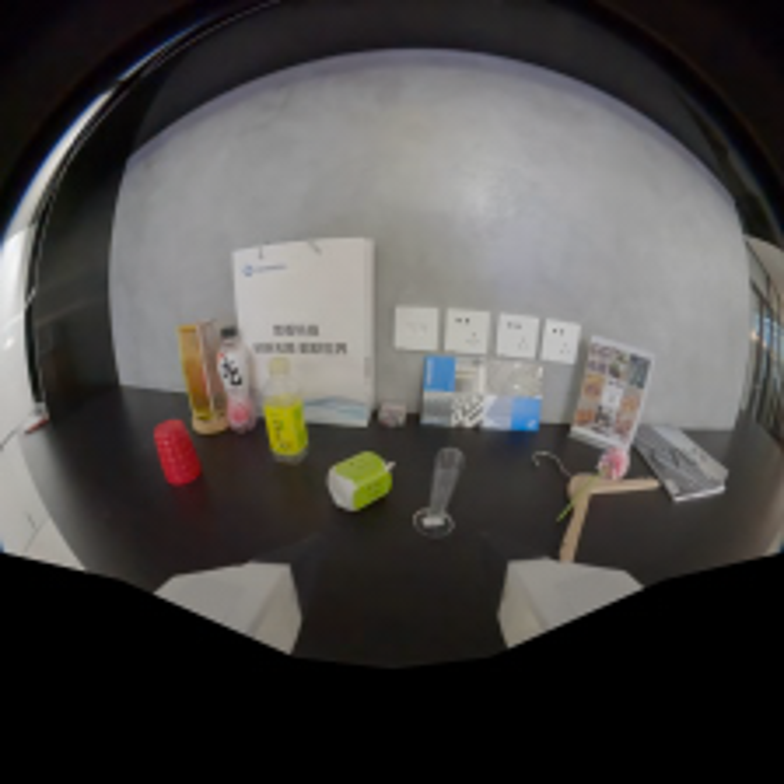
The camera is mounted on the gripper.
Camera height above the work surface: 11.4 inches.
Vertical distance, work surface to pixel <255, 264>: 12.5 inches.
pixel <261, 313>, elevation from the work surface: 8.9 inches.
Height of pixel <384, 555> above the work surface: 0.0 inches.
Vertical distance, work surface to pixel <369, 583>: 0.0 inches.
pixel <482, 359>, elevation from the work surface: 5.1 inches.
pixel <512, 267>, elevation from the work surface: 12.6 inches.
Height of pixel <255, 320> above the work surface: 8.4 inches.
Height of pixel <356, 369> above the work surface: 4.8 inches.
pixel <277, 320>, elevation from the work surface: 8.4 inches.
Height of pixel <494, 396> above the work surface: 2.4 inches.
